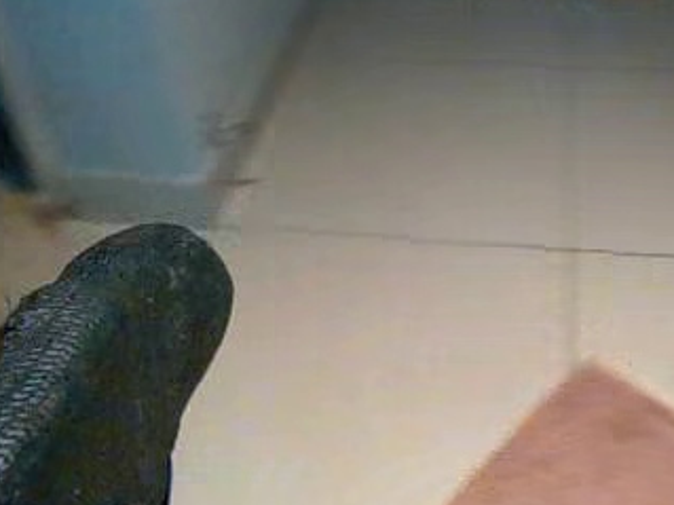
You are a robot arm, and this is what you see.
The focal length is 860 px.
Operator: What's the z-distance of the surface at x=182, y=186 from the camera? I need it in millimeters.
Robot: About 1214 millimetres.
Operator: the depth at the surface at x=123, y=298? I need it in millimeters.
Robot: About 79 millimetres.
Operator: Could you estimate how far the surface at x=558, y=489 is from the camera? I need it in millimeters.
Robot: About 906 millimetres.
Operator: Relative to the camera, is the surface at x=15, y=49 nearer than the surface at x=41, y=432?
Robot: No.
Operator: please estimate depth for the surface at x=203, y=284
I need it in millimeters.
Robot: About 99 millimetres.
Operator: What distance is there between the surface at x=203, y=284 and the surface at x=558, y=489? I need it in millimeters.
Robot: About 881 millimetres.
